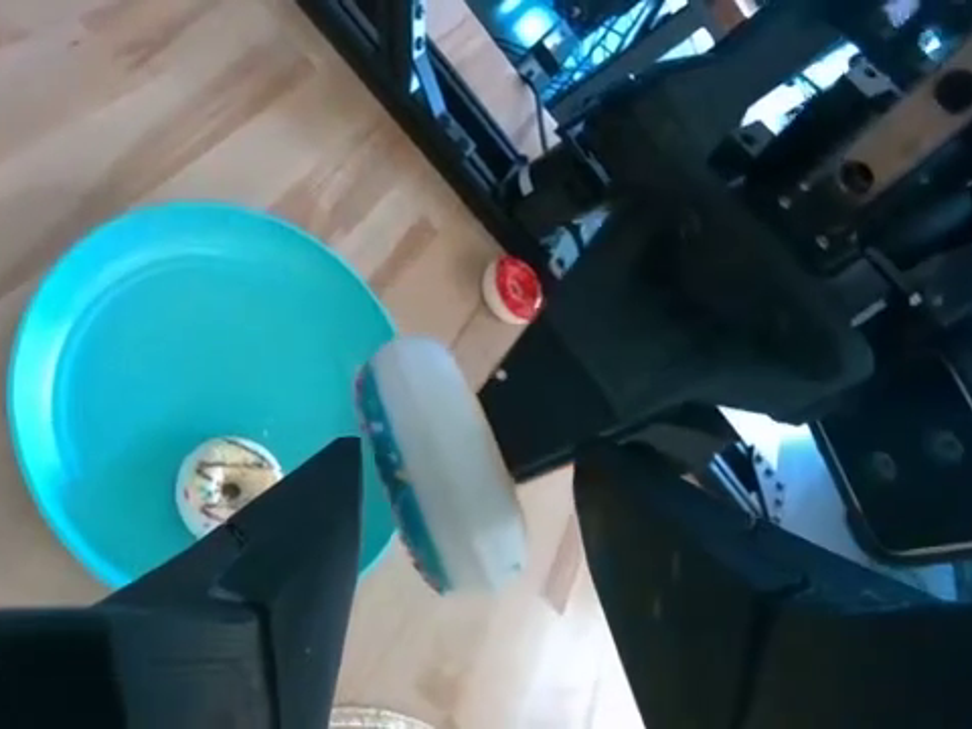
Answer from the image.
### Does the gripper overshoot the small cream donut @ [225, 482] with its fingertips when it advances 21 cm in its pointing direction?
Yes.

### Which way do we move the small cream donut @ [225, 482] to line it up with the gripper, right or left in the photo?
Right.

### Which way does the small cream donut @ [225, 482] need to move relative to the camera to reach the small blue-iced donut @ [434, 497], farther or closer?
Closer.

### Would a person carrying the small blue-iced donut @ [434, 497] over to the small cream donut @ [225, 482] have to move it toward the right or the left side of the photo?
Left.

